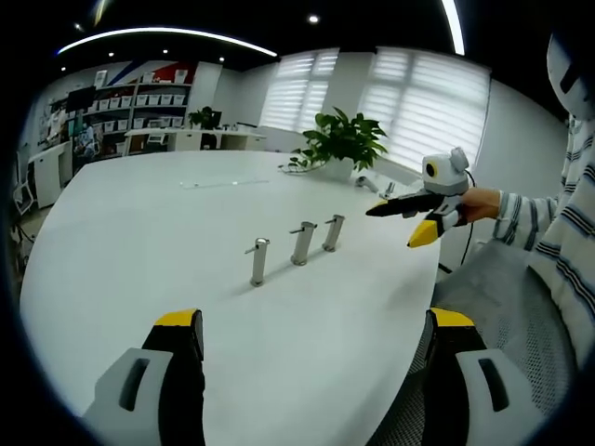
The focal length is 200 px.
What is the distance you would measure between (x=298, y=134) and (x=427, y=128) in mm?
2126

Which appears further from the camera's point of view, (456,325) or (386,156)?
(386,156)

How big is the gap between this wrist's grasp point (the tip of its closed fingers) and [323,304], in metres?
0.126

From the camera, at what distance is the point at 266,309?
0.205m

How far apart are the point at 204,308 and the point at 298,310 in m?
0.108

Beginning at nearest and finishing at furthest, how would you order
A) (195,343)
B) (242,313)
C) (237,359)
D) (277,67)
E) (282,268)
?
(195,343), (237,359), (242,313), (282,268), (277,67)

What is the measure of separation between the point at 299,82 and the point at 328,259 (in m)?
3.859

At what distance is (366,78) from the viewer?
2172mm

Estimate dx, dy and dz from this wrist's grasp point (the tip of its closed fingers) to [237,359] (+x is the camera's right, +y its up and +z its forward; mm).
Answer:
(-71, -62, 26)

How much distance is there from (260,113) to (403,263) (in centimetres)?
447.5

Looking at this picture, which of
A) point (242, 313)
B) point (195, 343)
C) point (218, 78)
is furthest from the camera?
point (218, 78)

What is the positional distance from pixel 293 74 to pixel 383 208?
13.450 ft

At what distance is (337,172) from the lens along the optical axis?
2.978ft

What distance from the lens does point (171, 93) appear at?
2.889 m

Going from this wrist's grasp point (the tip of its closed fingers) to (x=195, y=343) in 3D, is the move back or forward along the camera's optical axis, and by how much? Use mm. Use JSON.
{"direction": "back", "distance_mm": 44}

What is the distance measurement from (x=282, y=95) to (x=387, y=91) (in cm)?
220.7

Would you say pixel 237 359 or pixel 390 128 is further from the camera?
pixel 390 128

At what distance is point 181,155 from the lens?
2.424ft

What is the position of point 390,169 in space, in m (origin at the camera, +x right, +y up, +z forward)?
(1.009, 0.733, 2.277)

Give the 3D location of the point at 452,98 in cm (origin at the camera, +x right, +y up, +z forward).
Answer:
(171.7, 156.6, 154.3)

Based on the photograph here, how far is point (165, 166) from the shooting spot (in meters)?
0.551

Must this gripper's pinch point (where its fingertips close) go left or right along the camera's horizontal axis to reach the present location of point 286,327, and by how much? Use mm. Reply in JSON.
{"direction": "left", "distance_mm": 29}

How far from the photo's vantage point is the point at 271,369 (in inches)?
5.62

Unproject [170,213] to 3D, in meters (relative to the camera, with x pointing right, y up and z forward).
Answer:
(-0.276, 0.028, 0.316)

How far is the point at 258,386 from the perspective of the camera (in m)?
0.123

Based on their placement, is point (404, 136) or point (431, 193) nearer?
point (431, 193)

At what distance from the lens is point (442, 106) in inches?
65.27
